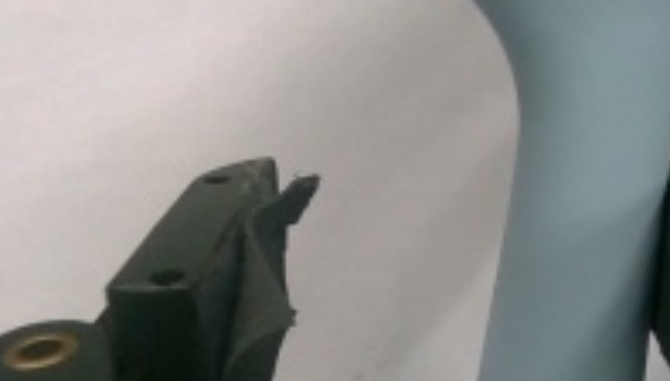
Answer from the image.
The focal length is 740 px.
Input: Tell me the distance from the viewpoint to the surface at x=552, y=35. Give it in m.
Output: Approximately 0.093 m.
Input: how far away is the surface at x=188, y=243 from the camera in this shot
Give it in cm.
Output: Approximately 9.1 cm.
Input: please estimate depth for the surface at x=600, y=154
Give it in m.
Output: Approximately 0.094 m.
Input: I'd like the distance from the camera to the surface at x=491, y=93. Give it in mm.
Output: Approximately 217 mm.
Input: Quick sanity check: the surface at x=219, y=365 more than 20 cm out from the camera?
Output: No.
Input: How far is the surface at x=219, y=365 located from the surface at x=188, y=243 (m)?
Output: Approximately 0.016 m.
